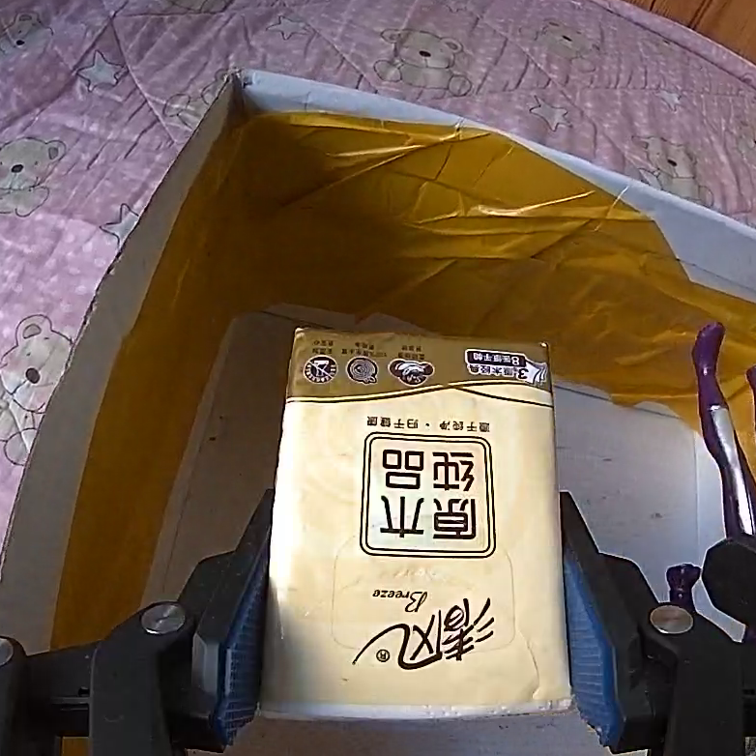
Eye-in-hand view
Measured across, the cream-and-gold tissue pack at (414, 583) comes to 4.9 cm.
